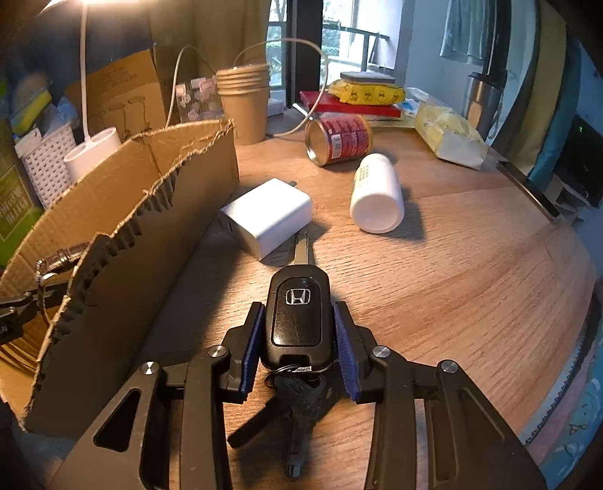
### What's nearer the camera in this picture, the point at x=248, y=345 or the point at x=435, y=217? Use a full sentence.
Checking the point at x=248, y=345 against the point at x=435, y=217, the one with less depth is the point at x=248, y=345.

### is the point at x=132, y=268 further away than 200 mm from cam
No.

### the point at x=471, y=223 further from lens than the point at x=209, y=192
Yes.

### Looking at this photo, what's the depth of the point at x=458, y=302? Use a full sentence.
From the lens, the point at x=458, y=302 is about 140 mm away.

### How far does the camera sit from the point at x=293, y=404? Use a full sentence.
From the lens, the point at x=293, y=404 is about 99 mm away.

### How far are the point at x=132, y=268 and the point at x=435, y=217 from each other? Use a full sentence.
Between the point at x=132, y=268 and the point at x=435, y=217, the distance is 249 mm.

